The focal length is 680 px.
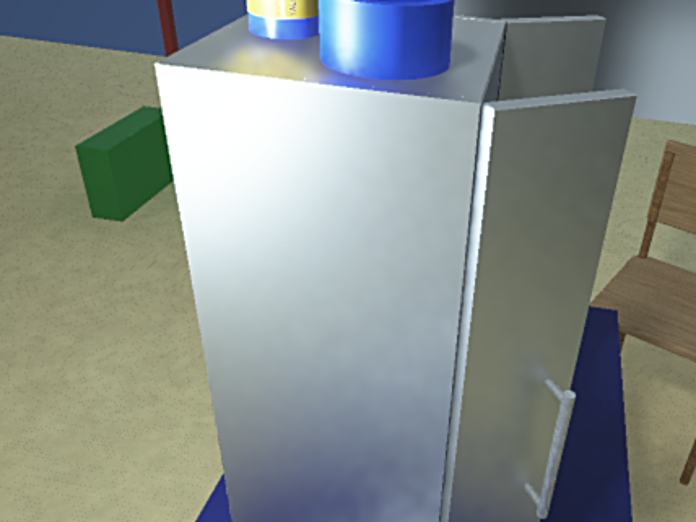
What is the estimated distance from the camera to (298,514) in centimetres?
69.7

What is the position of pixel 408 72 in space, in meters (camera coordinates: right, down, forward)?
(0.044, -0.129, 0.468)

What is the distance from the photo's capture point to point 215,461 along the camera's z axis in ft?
6.585

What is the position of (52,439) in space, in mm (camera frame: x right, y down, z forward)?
(-837, 520, 2105)

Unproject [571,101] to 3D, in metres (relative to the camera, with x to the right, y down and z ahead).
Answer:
(0.151, -0.108, 0.442)

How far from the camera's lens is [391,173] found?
0.473 meters

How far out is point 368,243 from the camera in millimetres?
508

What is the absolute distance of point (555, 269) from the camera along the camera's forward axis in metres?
0.517

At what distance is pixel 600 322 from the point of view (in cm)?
132.1

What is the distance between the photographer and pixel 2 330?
2.559 meters

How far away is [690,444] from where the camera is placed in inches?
77.66

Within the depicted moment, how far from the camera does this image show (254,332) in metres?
0.582
